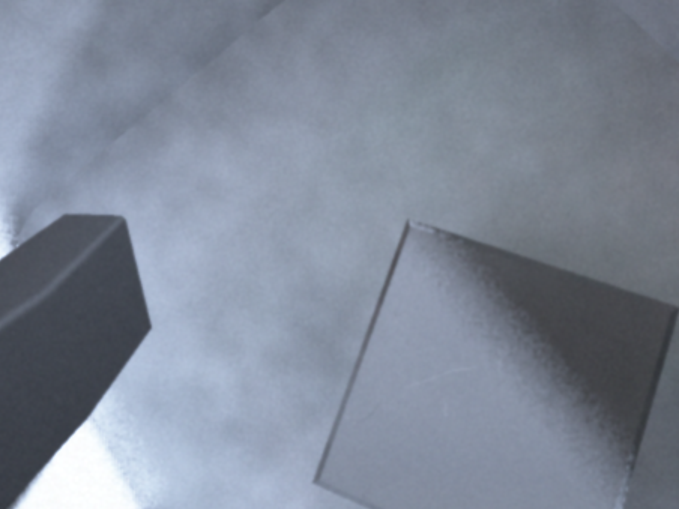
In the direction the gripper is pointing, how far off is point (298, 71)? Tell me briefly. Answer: Looks like 2.5 in.
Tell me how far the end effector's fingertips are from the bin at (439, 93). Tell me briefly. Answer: 2.2 in, roughly.
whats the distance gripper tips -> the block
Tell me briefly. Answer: My estimate: 0.8 in.
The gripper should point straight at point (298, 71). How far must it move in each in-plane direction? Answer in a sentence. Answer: Slide 1.4 in to the left and 0.7 in up.
